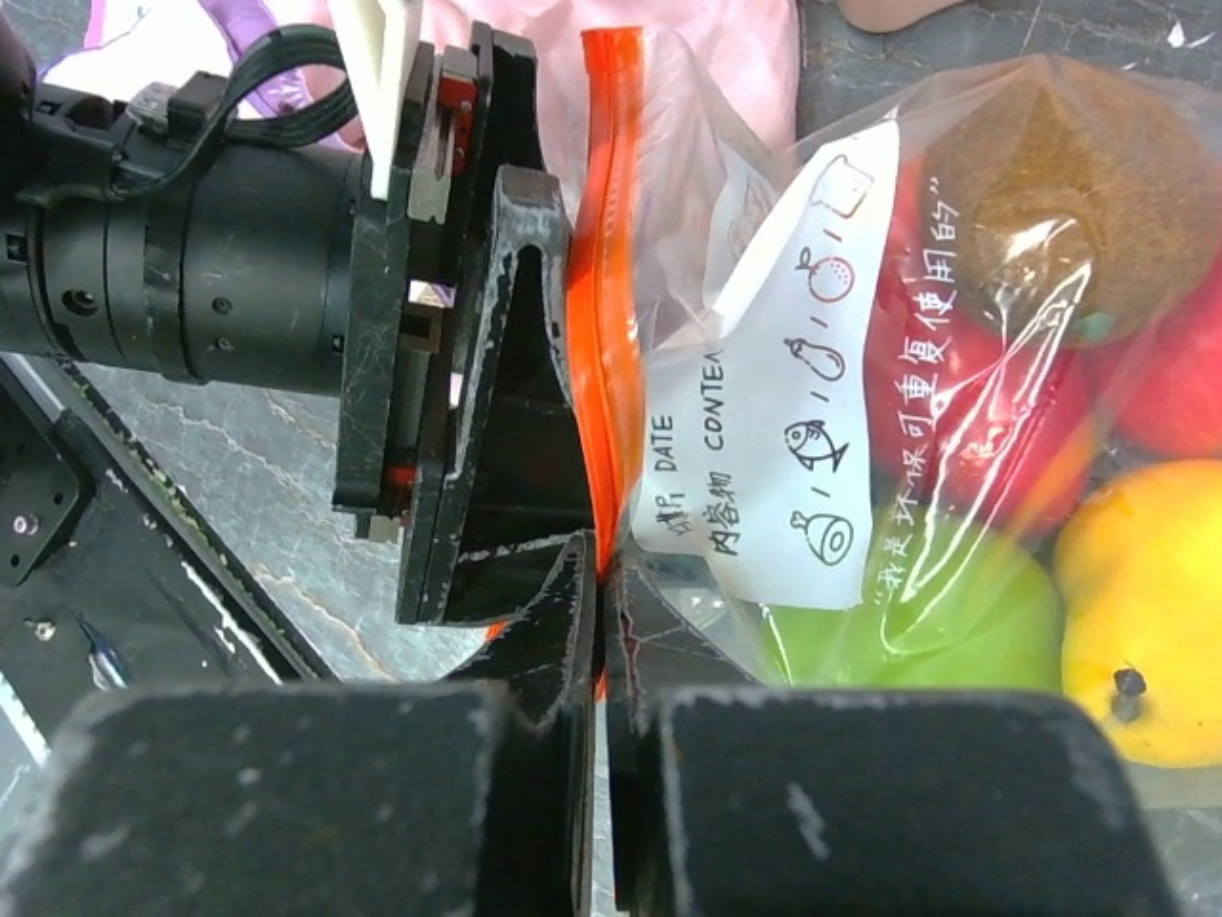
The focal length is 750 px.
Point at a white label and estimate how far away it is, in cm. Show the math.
Location: (757, 438)
Opposite edges: (746, 601), (774, 208)
Size in pixels = √((774 - 746)² + (601 - 208)²) = 394 px
Real size ≈ 7.2 cm
Depth = focal length · real size / size in pixels = 750 · 7.2 / 394 = 13.7 cm
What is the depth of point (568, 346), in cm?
11.6
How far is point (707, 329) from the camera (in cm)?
13.0
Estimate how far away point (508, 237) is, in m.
0.110
